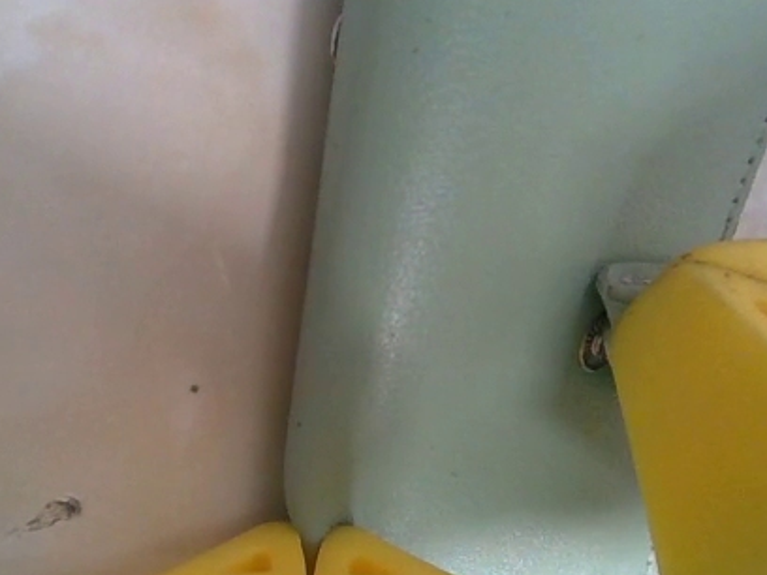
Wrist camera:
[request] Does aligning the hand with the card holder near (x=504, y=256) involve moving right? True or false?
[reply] True.
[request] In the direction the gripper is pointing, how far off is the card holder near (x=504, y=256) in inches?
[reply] Approx. 0.4 inches.
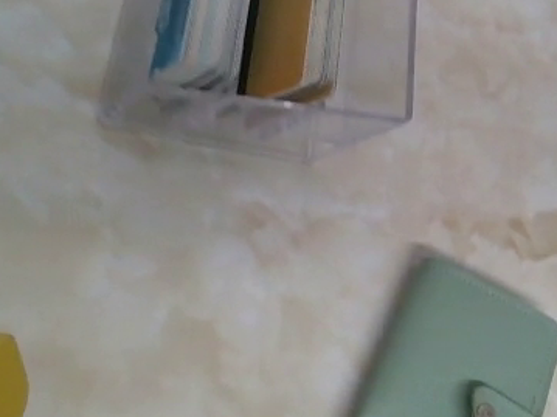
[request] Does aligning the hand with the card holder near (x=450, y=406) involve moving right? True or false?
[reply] True.
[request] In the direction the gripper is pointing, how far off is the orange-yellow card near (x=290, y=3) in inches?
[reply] Approx. 6.7 inches.
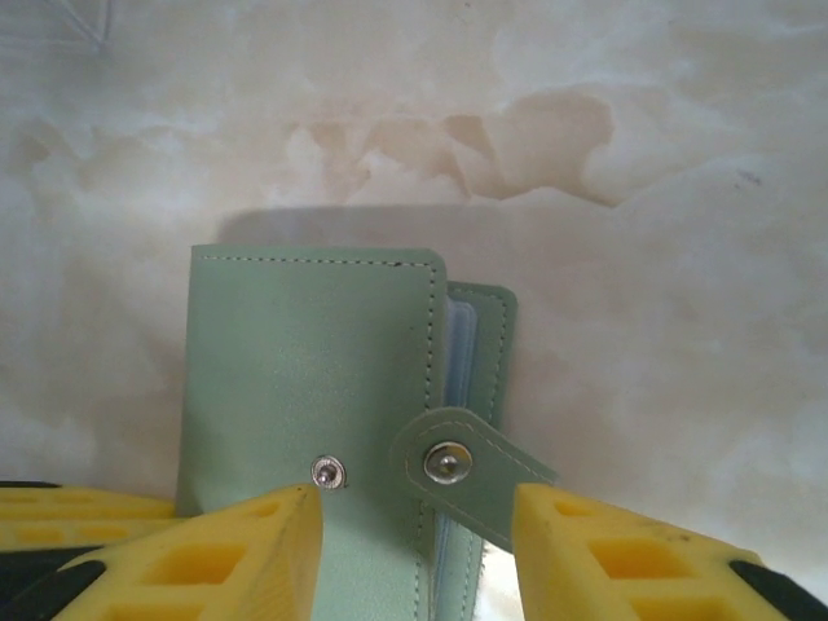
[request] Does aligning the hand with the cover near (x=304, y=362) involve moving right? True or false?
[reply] False.
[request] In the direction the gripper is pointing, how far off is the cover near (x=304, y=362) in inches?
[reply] Approx. 1.2 inches.
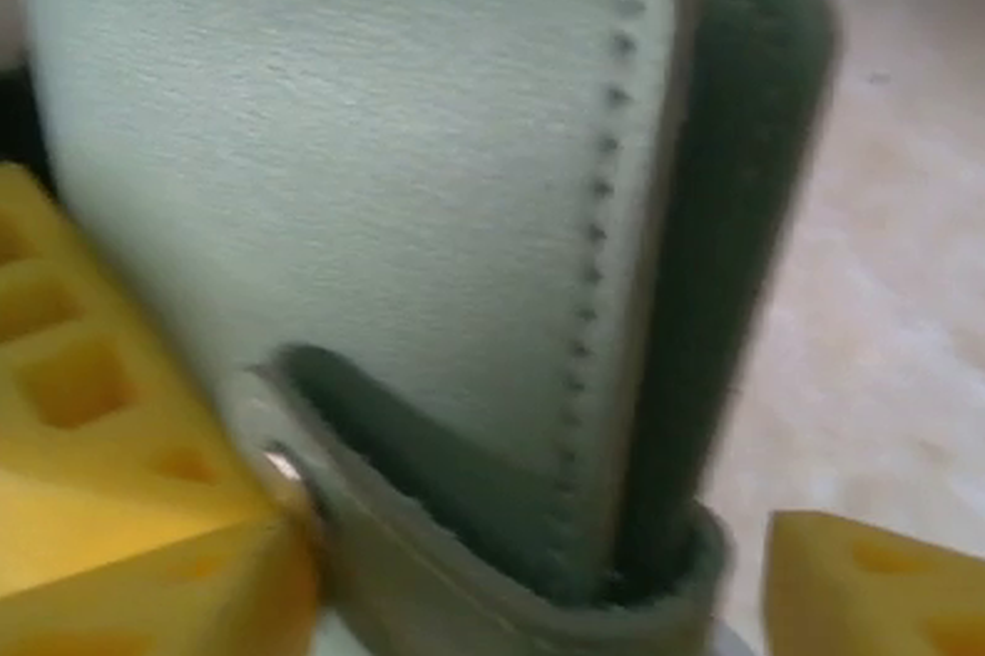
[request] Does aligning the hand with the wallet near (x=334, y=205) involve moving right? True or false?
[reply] False.
